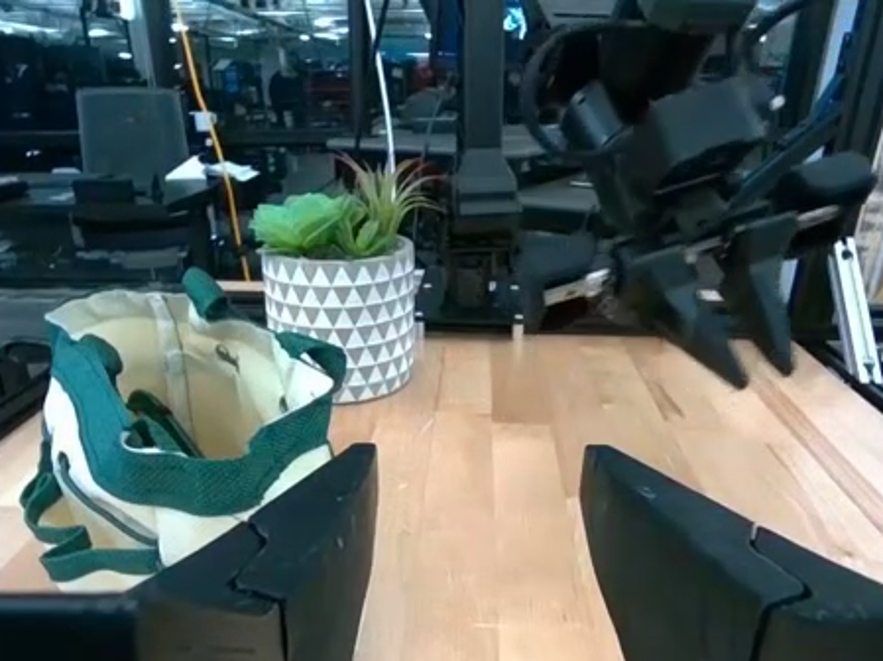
What lateral offset separates the white patterned pot at x=341, y=301 from the gripper's fingertips? Round it. Spell it out. Seven centimetres to the left
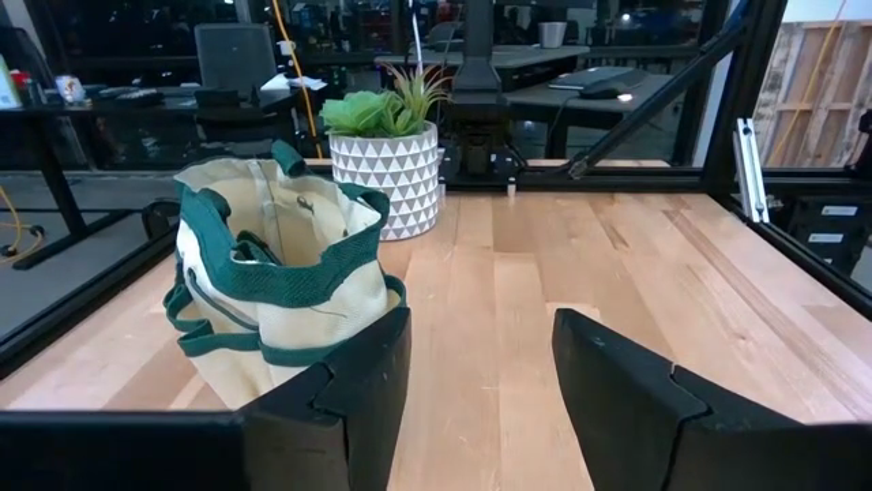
What lateral offset separates the white patterned pot at x=388, y=164 from the gripper's fingertips? Round it. Spell it out. Seven centimetres to the left
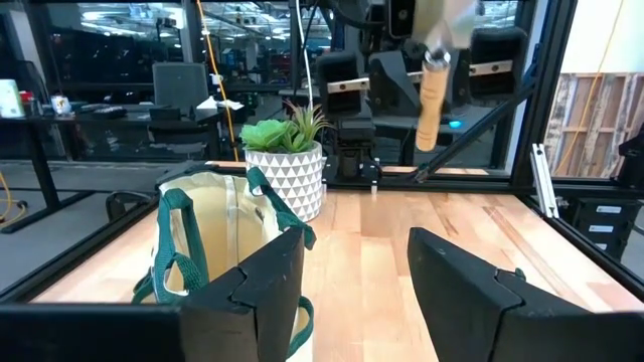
What lateral offset separates the white patterned pot at x=292, y=170 from the gripper's fingertips? Round it. Spell it out. Six centimetres to the left
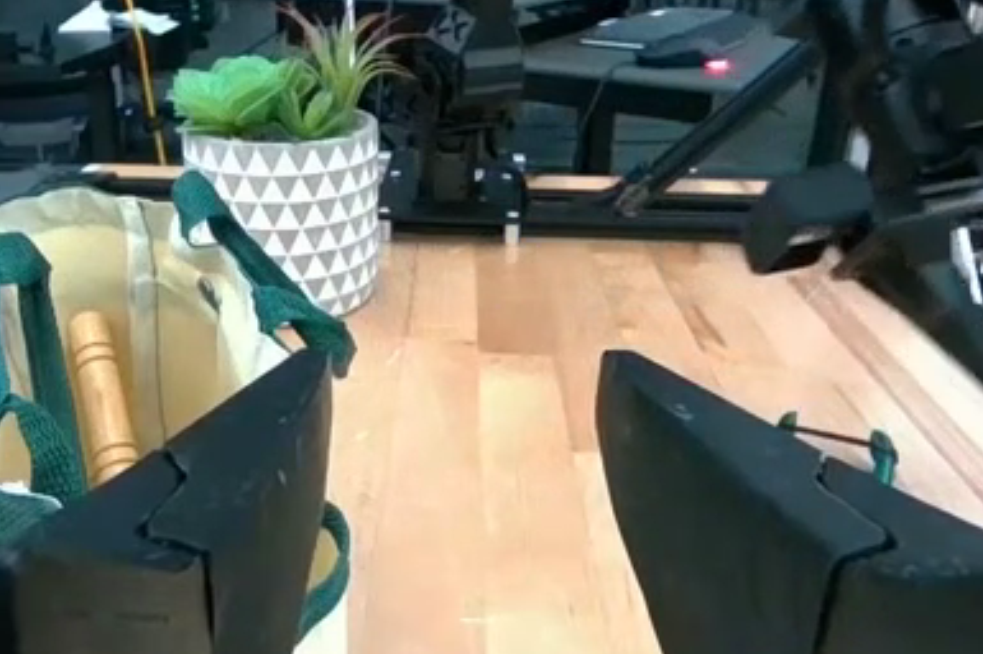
What lateral offset separates the white patterned pot at x=294, y=185 from the gripper's fingertips? Round it. Spell it out. Seven centimetres to the left
